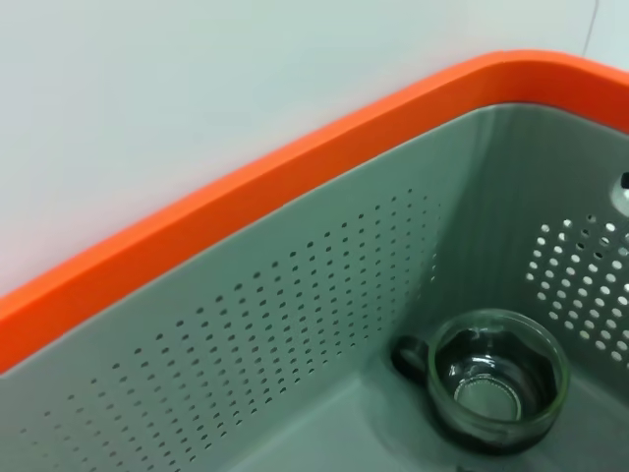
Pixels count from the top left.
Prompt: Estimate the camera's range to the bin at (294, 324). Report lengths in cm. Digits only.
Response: 31.0

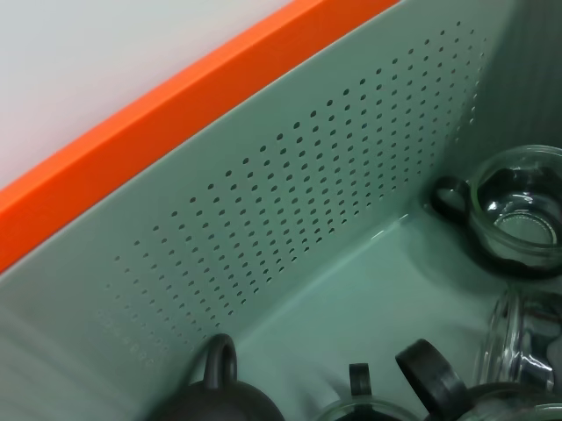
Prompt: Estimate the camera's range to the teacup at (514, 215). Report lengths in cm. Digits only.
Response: 34.8

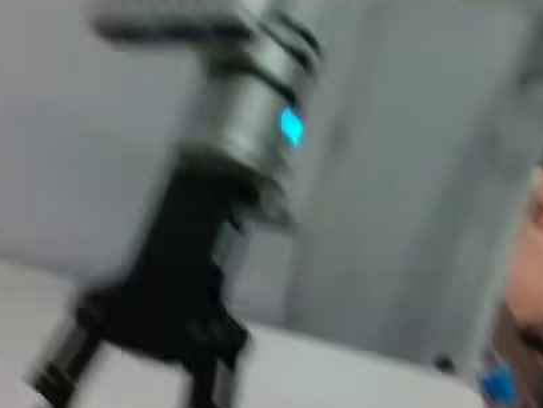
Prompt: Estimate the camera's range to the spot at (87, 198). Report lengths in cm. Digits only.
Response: 81.7

